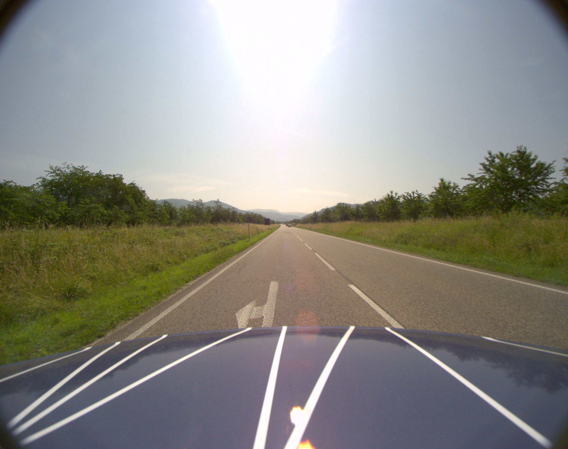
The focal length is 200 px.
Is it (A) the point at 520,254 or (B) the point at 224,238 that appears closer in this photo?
(A) the point at 520,254

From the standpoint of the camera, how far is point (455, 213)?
2262cm

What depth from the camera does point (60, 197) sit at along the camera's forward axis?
34.6 metres

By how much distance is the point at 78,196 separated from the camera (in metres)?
34.6

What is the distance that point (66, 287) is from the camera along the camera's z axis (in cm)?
483

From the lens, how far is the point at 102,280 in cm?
569

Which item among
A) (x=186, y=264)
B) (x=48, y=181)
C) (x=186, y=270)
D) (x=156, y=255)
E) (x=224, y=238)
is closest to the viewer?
(x=186, y=270)

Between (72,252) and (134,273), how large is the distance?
6.49 ft

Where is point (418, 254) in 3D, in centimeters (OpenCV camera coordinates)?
(647, 137, 968)

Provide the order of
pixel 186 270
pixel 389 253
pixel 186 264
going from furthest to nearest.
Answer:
pixel 389 253
pixel 186 264
pixel 186 270

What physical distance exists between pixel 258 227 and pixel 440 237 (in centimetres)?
3003

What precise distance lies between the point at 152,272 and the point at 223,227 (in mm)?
15149

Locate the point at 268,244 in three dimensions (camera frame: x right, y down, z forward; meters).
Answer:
(-1.42, 1.57, 17.68)

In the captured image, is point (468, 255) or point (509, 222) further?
point (509, 222)

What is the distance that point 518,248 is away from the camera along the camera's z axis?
7633 millimetres

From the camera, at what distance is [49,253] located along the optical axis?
527 centimetres

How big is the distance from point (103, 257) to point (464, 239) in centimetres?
1521

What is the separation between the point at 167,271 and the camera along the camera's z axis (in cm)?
807

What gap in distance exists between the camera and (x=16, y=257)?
5.01m

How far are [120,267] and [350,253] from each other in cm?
1032

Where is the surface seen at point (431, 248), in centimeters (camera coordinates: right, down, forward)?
(815, 122, 1109)

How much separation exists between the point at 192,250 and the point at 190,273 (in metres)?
4.02
